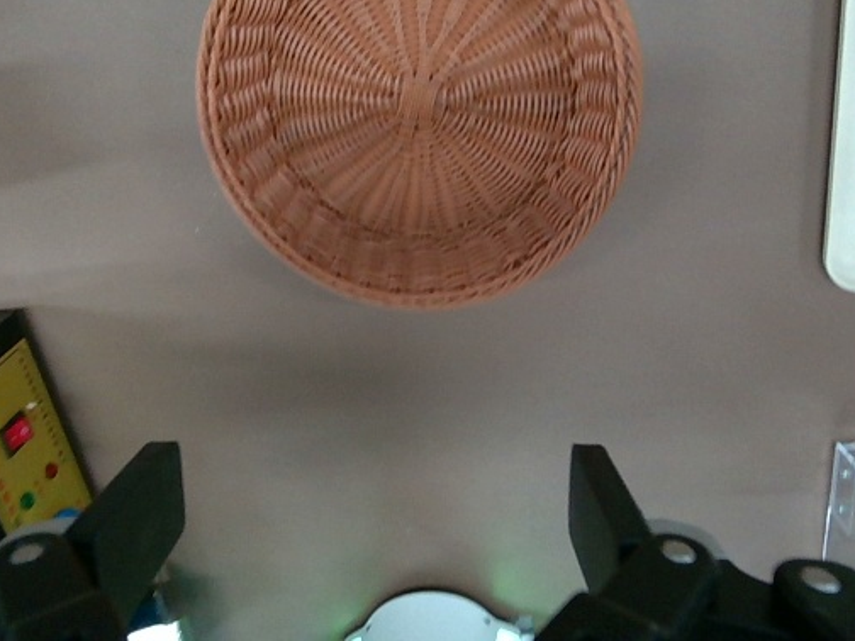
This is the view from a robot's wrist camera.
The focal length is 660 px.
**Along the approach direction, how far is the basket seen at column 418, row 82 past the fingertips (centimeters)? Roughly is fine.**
33

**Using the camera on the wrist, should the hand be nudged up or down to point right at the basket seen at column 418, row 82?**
up

